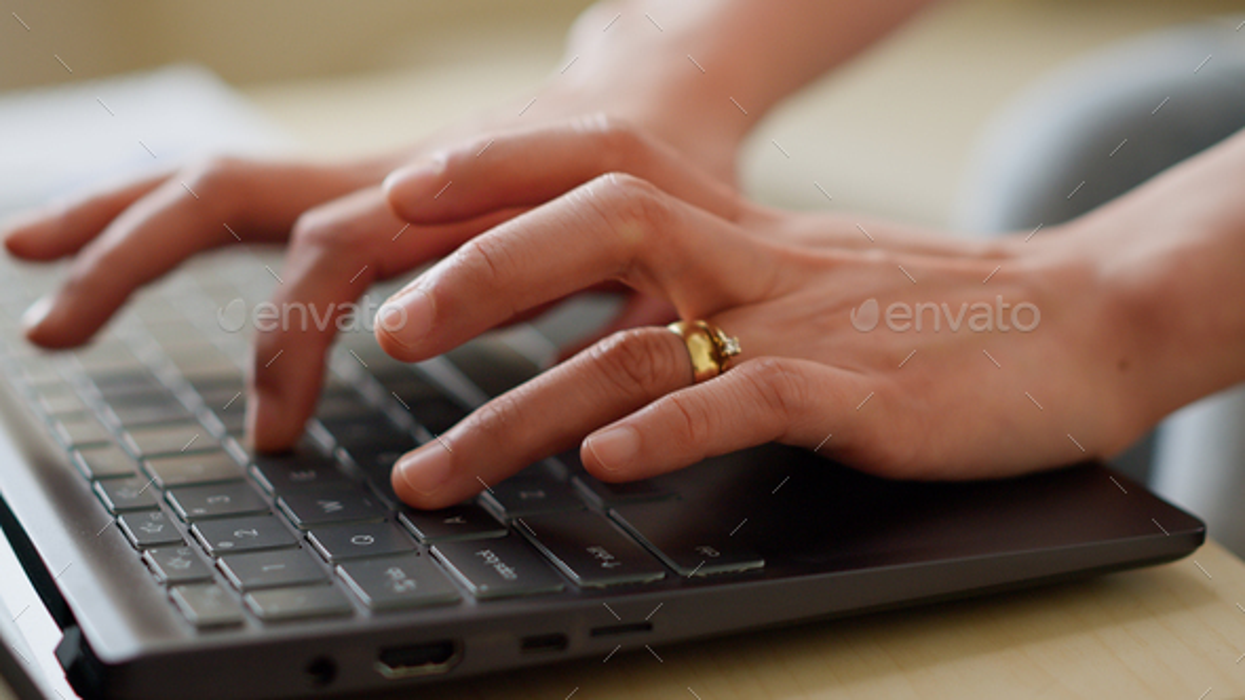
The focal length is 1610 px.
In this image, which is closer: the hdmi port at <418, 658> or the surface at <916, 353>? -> hdmi port at <418, 658>
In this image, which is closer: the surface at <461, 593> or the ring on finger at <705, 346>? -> surface at <461, 593>
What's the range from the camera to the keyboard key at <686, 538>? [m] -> 0.282
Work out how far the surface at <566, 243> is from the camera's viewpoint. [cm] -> 30.9
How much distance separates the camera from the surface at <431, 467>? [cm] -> 29.1
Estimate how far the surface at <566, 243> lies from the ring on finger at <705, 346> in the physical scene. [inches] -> 1.5
